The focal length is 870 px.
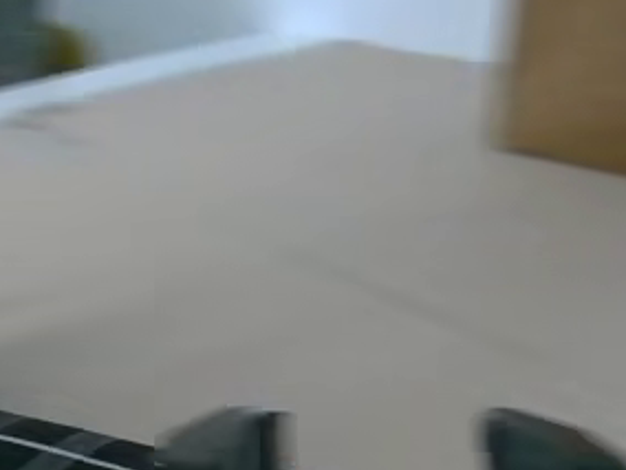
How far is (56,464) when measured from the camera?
26.3 centimetres

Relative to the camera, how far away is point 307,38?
908 millimetres

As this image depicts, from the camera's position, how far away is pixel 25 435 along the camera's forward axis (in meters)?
0.280

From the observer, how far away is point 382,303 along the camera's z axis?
0.385 m

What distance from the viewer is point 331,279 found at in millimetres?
413

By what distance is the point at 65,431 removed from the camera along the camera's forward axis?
0.930ft

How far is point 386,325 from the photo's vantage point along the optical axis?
367 mm

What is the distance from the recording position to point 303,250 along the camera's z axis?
0.446 metres

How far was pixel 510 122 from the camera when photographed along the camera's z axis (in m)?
0.560
